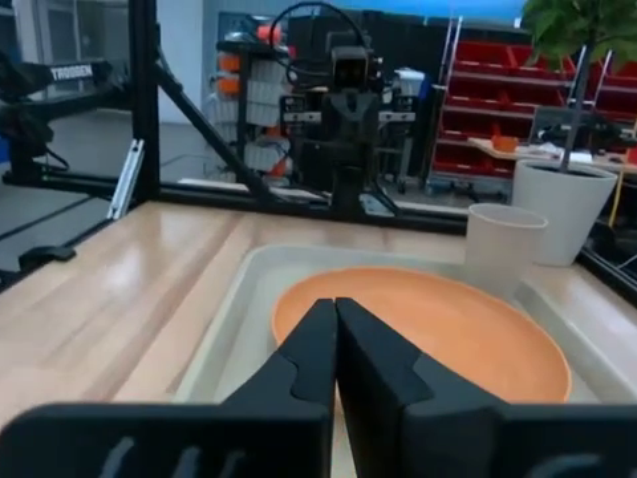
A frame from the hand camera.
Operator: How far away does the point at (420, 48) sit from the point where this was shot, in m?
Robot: 3.912 meters
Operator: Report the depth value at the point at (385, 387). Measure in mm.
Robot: 65 millimeters
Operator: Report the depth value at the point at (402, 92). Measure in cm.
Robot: 57.3 centimeters
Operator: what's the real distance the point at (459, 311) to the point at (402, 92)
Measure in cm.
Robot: 29.4 centimeters
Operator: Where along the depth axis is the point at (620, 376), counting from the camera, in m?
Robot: 0.364 meters
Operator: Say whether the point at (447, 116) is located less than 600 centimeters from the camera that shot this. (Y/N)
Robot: Y
